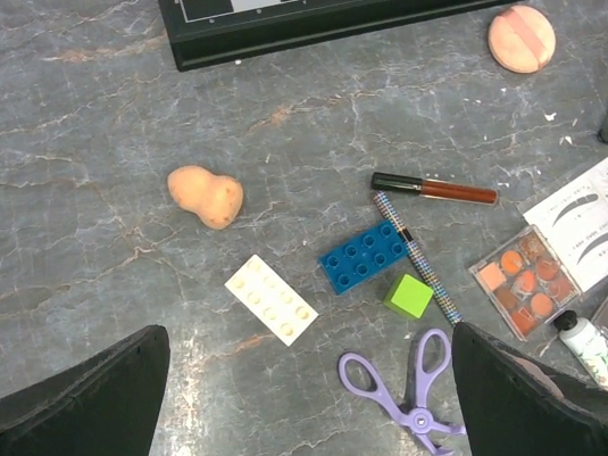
By how much should the gripper move forward to bring its tips level with the gloss tube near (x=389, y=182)? A rough figure will do. Use a full sentence. Answer: Only counting the approach direction, the gloss tube is forward of the fingertip plane by 22 cm.
Relative to where the hand is now, is the gloss tube left or right? Use a full sentence. Answer: The side of the gripper that the gloss tube is on is the right.
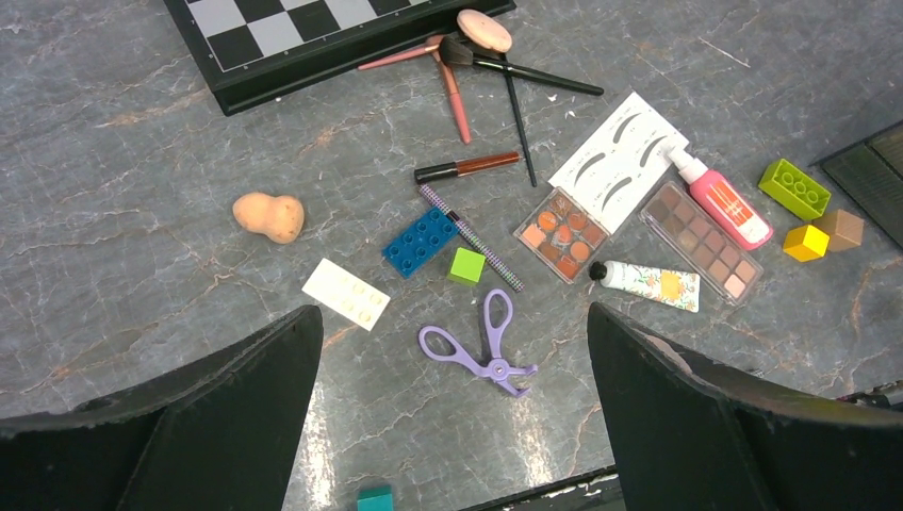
By how much should the gripper move forward to bring its tips level with the orange-brown eyeshadow palette near (x=559, y=231)? A rough figure will do. Use a full sentence. Answer: Only counting the approach direction, the orange-brown eyeshadow palette near (x=559, y=231) is forward of the fingertip plane by 21 cm.
Relative to where the hand is now, is the orange-brown eyeshadow palette near (x=559, y=231) left or right? Use a full sentence. Answer: The side of the gripper that the orange-brown eyeshadow palette near (x=559, y=231) is on is the right.
